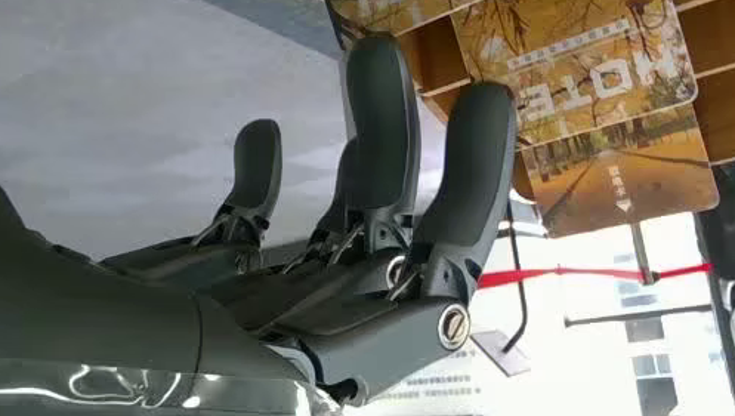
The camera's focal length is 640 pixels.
From where the picture was taken, the point at [574, 51] is about 6 inches away.
Comparing the point at [550, 89] and the point at [672, 179], the smaller distance from the camera belongs to the point at [550, 89].
The distance between the camera and the point at [422, 64] comes out to 7 inches.
Seen from the camera, the point at [697, 169] lies at a depth of 7 inches.
A string stretched from the point at [550, 89] to the point at [672, 179] would measure 2 inches.
